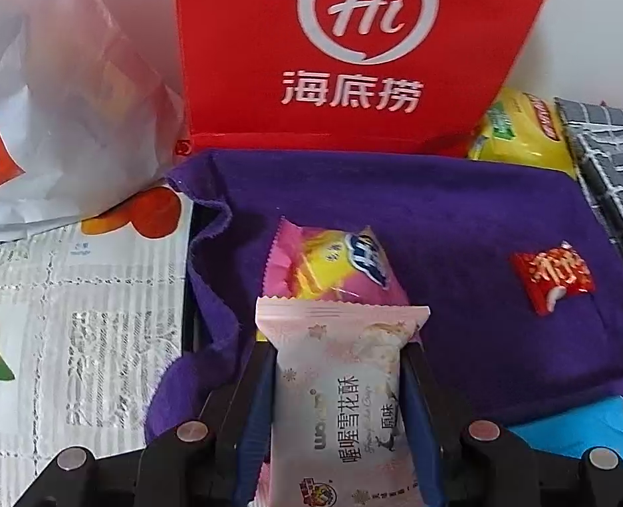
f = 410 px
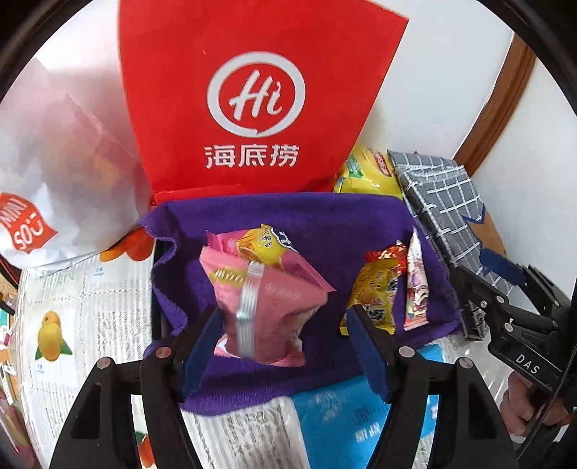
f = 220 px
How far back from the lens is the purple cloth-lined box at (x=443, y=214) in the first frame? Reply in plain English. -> 318 mm or so.
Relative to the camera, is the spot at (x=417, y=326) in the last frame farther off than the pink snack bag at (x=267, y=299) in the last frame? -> yep
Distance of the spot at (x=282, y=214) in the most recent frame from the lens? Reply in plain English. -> The spot at (x=282, y=214) in the most recent frame sits about 270 mm away.
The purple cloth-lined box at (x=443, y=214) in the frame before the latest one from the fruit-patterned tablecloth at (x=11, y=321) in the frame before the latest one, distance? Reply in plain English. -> Approximately 340 mm.
